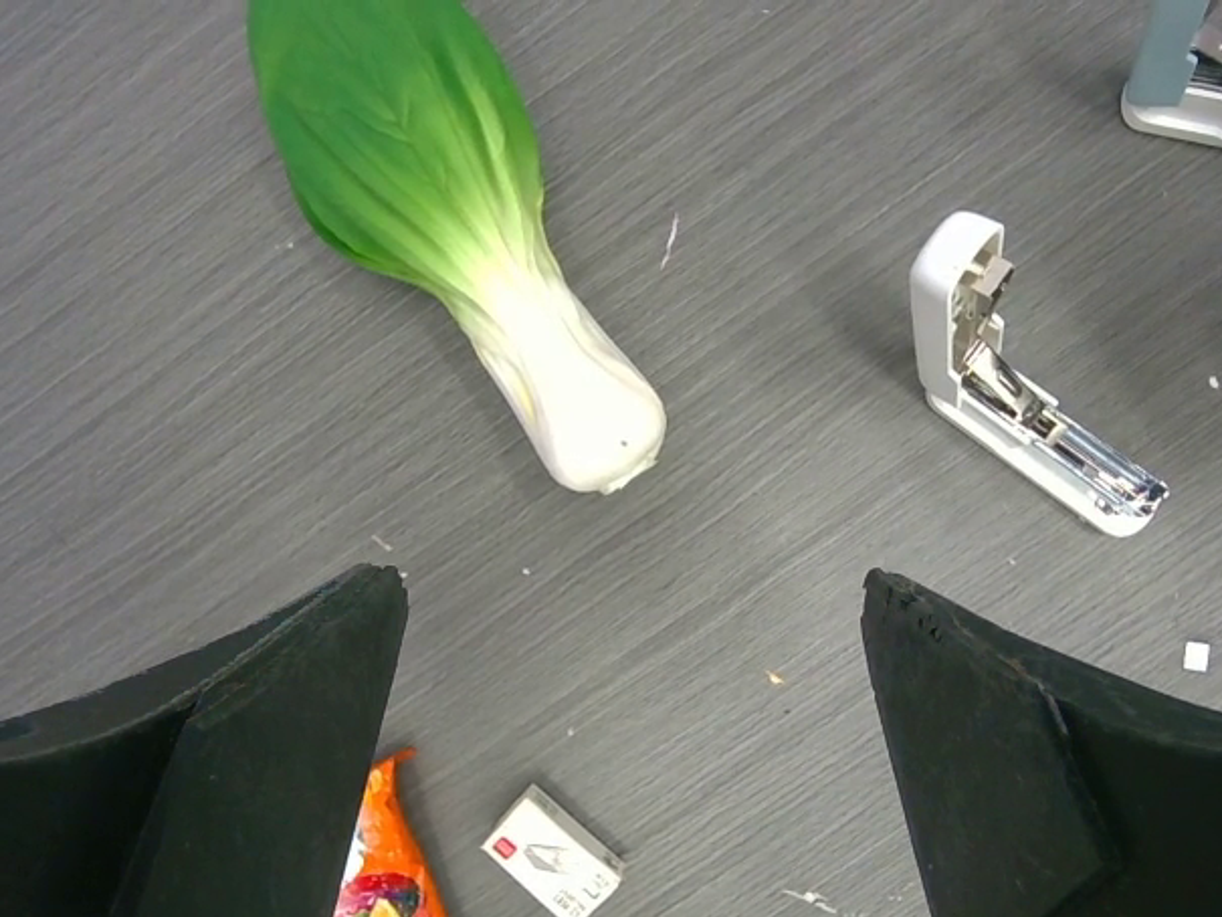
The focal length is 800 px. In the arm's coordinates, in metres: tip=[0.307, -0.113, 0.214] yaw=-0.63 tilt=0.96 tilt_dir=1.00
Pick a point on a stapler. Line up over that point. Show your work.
Stapler: pixel (962, 273)
Spot straight below the gripper: (673, 567)
Error right in the picture: about 0.090 m
Error up in the picture: about 0.088 m
Picture right, in the arm's axes = (cos(yaw), sin(yaw)) = (cos(-0.63), sin(-0.63)) = (0.808, -0.589)
Picture up, in the arm's axes = (-sin(yaw), cos(yaw)) = (0.589, 0.808)
Move = error right * picture right + error up * picture up = 0.090 * (0.808, -0.589) + 0.088 * (0.589, 0.808) = (0.125, 0.018) m
Goal = tip + move = (0.307, -0.113) + (0.125, 0.018) = (0.432, -0.095) m
Distance to move = sqrt(0.125^2 + 0.018^2) = 0.126 m
Lined up already (within 0.02 m)? 0.126 >= 0.02, so no
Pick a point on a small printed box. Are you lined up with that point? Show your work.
Small printed box: pixel (550, 853)
Spot straight below the gripper: (673, 567)
Error right in the picture: about -0.051 m
Error up in the picture: about -0.119 m
Picture right, in the arm's axes = (cos(yaw), sin(yaw)) = (cos(-0.63), sin(-0.63)) = (0.808, -0.589)
Picture up, in the arm's axes = (-sin(yaw), cos(yaw)) = (0.589, 0.808)
Move = error right * picture right + error up * picture up = -0.051 * (0.808, -0.589) + (-0.119) * (0.589, 0.808) = (-0.111, -0.066) m
Goal = tip + move = (0.307, -0.113) + (-0.111, -0.066) = (0.196, -0.179) m
Distance to move = sqrt((-0.111)^2 + (-0.066)^2) = 0.129 m
Lined up (within 0.02 m)? 0.129 >= 0.02, so no
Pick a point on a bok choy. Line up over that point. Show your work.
Bok choy: pixel (400, 130)
Spot straight below the gripper: (673, 567)
Error right in the picture: about -0.099 m
Error up in the picture: about 0.164 m
Picture right, in the arm's axes = (cos(yaw), sin(yaw)) = (cos(-0.63), sin(-0.63)) = (0.808, -0.589)
Picture up, in the arm's axes = (-sin(yaw), cos(yaw)) = (0.589, 0.808)
Move = error right * picture right + error up * picture up = -0.099 * (0.808, -0.589) + 0.164 * (0.589, 0.808) = (0.017, 0.191) m
Goal = tip + move = (0.307, -0.113) + (0.017, 0.191) = (0.324, 0.078) m
Distance to move = sqrt(0.017^2 + 0.191^2) = 0.192 m
Lined up already (within 0.02 m)? 0.192 >= 0.02, so no
